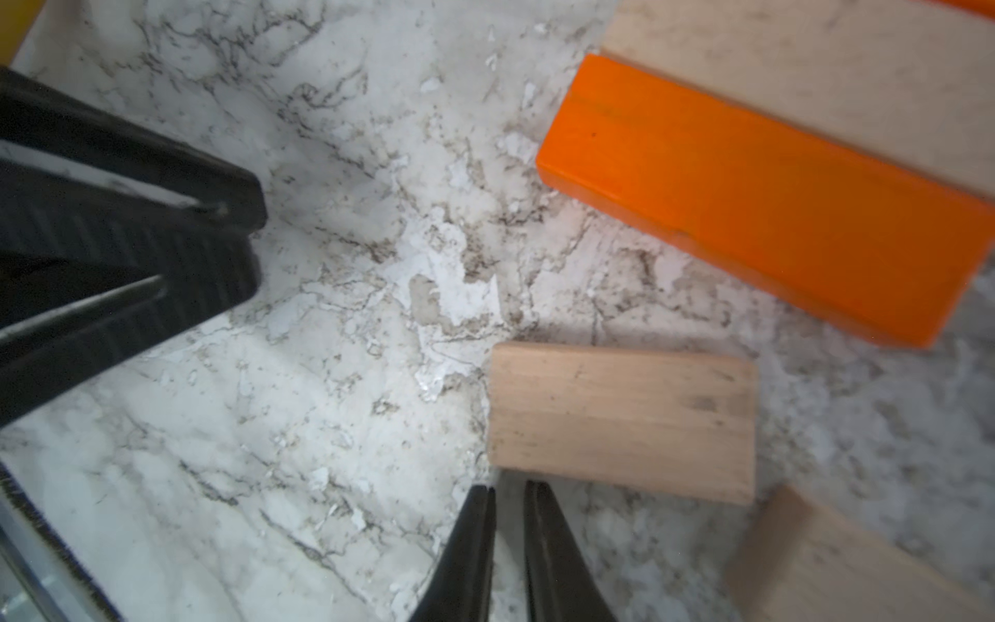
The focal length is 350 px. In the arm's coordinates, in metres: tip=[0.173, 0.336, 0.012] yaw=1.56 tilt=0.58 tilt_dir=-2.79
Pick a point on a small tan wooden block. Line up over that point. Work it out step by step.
Small tan wooden block: pixel (630, 418)
Going straight down, the gripper lands at: (503, 501)
Error right in the image ≈ 0.033 m
Error up in the image ≈ 0.027 m
Image right, in the arm's axes = (cos(yaw), sin(yaw)) = (cos(1.56), sin(1.56)) = (0.011, 1.000)
Image up, in the arm's axes = (-sin(yaw), cos(yaw)) = (-1.000, 0.011)
Move = error right × image right + error up × image up = 0.033 × (0.011, 1.000) + 0.027 × (-1.000, 0.011) = (-0.027, 0.033) m
Target = tip + move = (0.173, 0.336) + (-0.027, 0.033) = (0.146, 0.369) m
Distance to move = √((-0.027)² + 0.033²) = 0.043 m
Lined up already (within 0.02 m)? 0.043 ≥ 0.02, so no
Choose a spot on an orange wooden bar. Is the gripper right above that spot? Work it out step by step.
Orange wooden bar: pixel (865, 242)
Going straight down, the gripper lands at: (503, 501)
Error right in the image ≈ 0.078 m
Error up in the image ≈ 0.062 m
Image right, in the arm's axes = (cos(yaw), sin(yaw)) = (cos(1.56), sin(1.56)) = (0.011, 1.000)
Image up, in the arm's axes = (-sin(yaw), cos(yaw)) = (-1.000, 0.011)
Move = error right × image right + error up × image up = 0.078 × (0.011, 1.000) + 0.062 × (-1.000, 0.011) = (-0.061, 0.079) m
Target = tip + move = (0.173, 0.336) + (-0.061, 0.079) = (0.112, 0.415) m
Distance to move = √((-0.061)² + 0.079²) = 0.100 m
Lined up (within 0.02 m)? 0.100 ≥ 0.02, so no
